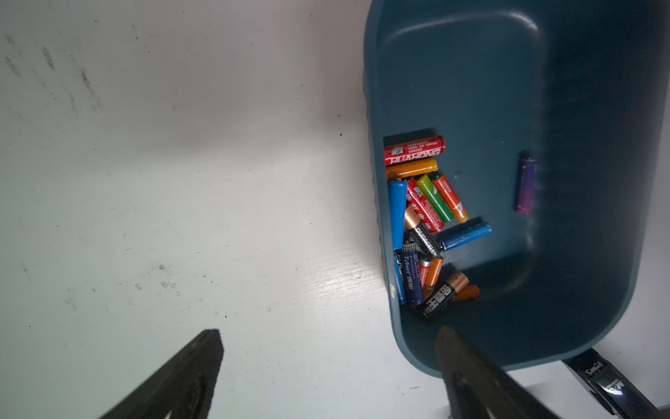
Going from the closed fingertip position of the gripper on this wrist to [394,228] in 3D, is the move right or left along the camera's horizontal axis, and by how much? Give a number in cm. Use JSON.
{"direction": "right", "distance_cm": 4.8}

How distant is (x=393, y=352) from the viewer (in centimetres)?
23.2

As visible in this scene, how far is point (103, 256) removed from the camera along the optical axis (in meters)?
0.192

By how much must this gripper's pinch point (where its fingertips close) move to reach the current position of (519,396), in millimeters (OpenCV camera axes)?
(48, -5, -35)

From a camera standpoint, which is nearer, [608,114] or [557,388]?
[608,114]

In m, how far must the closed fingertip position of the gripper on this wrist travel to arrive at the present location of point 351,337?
0.147

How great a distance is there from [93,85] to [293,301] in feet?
0.703

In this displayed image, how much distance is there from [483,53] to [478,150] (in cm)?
6.7

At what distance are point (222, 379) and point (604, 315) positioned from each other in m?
0.314

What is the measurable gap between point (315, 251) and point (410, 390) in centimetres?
17.6

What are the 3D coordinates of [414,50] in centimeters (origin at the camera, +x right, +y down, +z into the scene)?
(6.0, -10.7, 17.2)

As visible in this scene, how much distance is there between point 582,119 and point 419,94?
116mm

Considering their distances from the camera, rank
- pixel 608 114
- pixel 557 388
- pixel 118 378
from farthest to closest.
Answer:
pixel 557 388
pixel 118 378
pixel 608 114

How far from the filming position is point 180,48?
16.4 cm

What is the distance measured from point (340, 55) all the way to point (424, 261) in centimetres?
16.7

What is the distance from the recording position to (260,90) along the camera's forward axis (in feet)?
0.564

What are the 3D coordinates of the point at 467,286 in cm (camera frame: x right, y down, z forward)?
(12.3, 6.8, 21.2)

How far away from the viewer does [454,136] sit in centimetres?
18.8

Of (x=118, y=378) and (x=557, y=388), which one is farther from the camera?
(x=557, y=388)

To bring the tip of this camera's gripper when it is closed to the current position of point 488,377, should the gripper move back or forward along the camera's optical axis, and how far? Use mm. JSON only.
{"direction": "back", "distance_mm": 29}

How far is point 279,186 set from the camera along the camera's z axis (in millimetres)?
188

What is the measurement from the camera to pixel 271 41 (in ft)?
0.543

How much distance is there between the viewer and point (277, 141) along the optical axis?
0.180 meters

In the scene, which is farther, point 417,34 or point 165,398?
point 417,34

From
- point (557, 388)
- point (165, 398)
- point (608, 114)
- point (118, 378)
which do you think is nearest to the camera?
point (165, 398)

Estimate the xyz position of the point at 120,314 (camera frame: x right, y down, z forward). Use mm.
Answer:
(-185, 89, 204)

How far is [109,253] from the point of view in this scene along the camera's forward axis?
0.192 m
